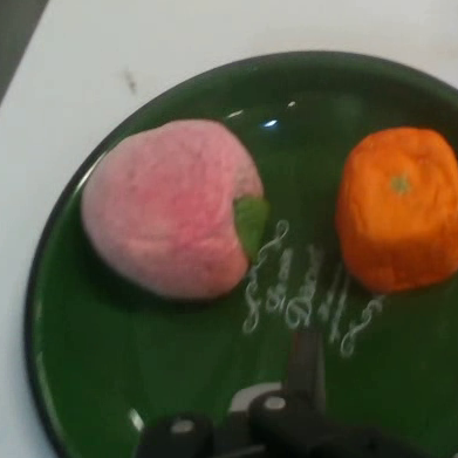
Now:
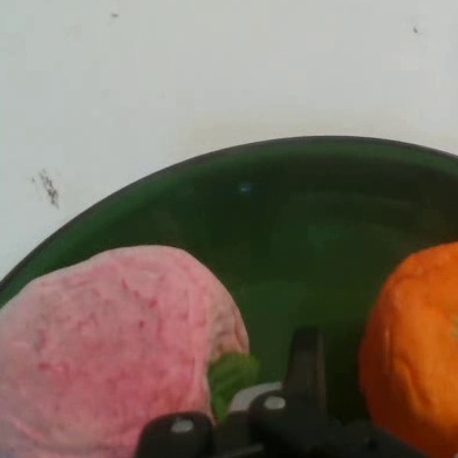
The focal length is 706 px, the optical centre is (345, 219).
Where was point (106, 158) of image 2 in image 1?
[168, 60]
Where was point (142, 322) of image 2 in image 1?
[192, 166]
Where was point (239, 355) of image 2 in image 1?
[254, 198]
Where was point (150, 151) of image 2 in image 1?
[200, 56]
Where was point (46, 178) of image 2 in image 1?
[127, 74]
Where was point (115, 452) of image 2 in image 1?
[175, 240]
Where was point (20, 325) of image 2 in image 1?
[118, 164]
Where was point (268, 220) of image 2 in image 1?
[281, 110]
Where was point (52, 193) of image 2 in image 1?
[132, 85]
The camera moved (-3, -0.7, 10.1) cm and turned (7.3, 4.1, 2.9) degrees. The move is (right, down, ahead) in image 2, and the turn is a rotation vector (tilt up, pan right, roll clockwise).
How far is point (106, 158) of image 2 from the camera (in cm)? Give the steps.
Same point in image 1: (168, 60)
Lens distortion: small
Without the rotation = (168, 60) rotated by (-7.3, -4.1, -2.9) degrees = (112, 160)
Shift in x = 112 − 106 = 6 px, too small to triangulate
Depth by eye ≈ 27.0 cm
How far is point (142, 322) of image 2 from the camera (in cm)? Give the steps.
Same point in image 1: (192, 166)
Lens distortion: small
Without the rotation = (192, 166) rotated by (-7.3, -4.1, -2.9) degrees = (138, 265)
Shift in y = 265 − 322 = -57 px
Pixels from centre = 265 − 219 = 46 px
Depth = (focal length × move down − pixels from centre × move ahead) / shift = (706 × (-0.7) − 46 × 10.1) / (-57) = (-494.2 − 464.6) / (-57) = -958.8 / (-57) = 16.8 cm
